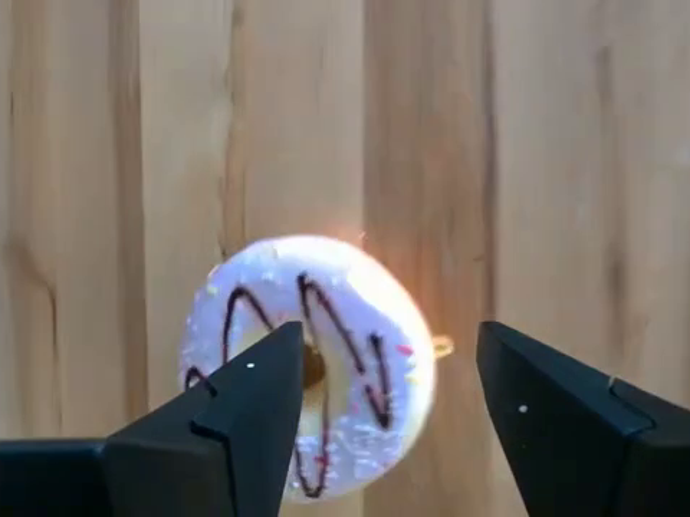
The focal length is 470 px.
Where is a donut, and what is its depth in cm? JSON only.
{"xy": [304, 279], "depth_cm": 13.6}
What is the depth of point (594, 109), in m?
0.141
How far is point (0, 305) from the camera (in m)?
0.209
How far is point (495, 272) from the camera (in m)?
0.152
